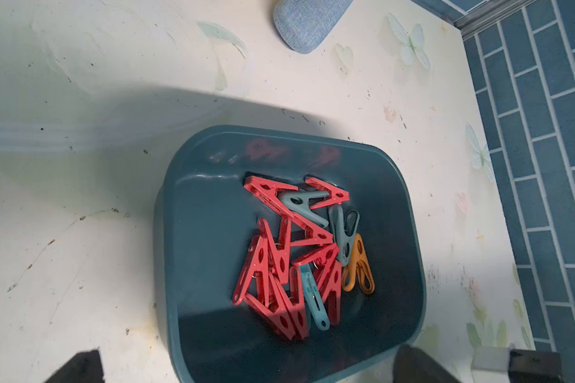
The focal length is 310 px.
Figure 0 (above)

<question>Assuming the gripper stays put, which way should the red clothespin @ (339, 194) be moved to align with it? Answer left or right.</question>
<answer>left</answer>
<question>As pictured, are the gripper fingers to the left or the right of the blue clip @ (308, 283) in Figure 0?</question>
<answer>left</answer>
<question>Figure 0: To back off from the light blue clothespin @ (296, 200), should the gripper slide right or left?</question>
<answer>left</answer>
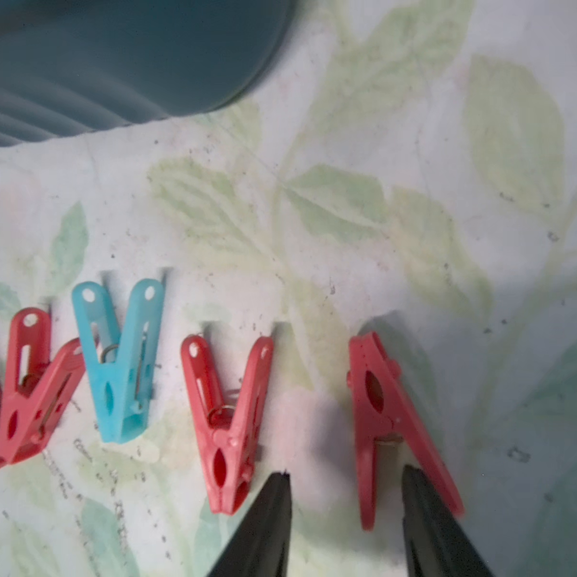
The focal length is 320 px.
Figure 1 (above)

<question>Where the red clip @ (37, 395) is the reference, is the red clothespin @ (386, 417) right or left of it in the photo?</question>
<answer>right</answer>
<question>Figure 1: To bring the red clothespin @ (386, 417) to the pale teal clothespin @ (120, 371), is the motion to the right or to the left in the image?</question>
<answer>left</answer>
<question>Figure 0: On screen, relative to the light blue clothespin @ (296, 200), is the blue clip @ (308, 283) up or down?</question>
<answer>down</answer>
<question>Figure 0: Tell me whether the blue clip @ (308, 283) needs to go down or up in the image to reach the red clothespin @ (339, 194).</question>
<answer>up</answer>
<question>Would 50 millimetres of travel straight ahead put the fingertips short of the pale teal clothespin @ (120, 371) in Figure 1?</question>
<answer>No</answer>
